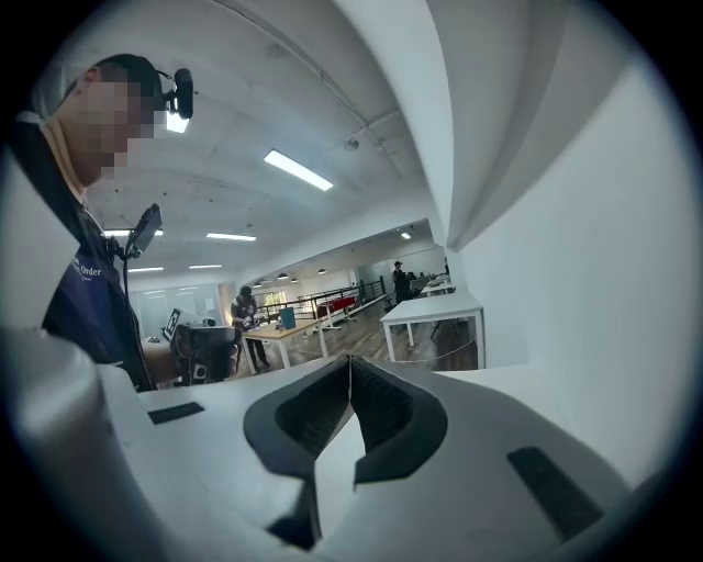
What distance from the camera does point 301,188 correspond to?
10.844ft

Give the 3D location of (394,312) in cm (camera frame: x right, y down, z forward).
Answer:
(57.3, 43.8, 199.6)

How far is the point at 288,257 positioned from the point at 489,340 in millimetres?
5265

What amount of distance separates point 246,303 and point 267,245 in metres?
3.460

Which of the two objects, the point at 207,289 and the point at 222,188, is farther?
the point at 207,289

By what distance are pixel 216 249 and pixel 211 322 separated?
6.469 metres

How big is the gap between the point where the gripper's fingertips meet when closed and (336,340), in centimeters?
388.0

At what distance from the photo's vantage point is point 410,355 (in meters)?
2.259

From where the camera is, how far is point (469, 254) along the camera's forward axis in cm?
148.5

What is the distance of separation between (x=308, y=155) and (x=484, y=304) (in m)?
3.177

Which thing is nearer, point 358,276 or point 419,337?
point 419,337

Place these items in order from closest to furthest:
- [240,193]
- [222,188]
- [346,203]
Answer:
[222,188] < [240,193] < [346,203]

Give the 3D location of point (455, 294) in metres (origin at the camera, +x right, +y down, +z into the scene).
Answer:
(1.509, 0.248, 2.103)

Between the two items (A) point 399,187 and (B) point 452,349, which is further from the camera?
(A) point 399,187

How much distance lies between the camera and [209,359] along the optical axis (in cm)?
21.0

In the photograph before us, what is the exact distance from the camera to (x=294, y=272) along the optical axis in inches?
230.57

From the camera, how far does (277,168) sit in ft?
8.336

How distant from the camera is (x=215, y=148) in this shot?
5.479 ft

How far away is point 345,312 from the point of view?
5568 mm

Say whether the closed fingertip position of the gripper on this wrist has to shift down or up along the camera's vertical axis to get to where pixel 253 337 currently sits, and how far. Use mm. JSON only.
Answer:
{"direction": "down", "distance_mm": 844}

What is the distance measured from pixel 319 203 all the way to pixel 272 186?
53.97 inches

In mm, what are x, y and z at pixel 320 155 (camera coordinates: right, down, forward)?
(-487, -2073, 2408)

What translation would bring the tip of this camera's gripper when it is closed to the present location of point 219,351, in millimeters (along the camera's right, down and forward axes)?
(-206, 69, 109)

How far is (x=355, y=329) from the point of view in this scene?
4261 mm

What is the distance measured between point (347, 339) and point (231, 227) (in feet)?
15.803

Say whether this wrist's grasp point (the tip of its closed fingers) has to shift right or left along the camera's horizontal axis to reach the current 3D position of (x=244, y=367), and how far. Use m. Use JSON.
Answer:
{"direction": "left", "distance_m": 2.127}

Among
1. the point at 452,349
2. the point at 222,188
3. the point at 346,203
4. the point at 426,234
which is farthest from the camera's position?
the point at 426,234
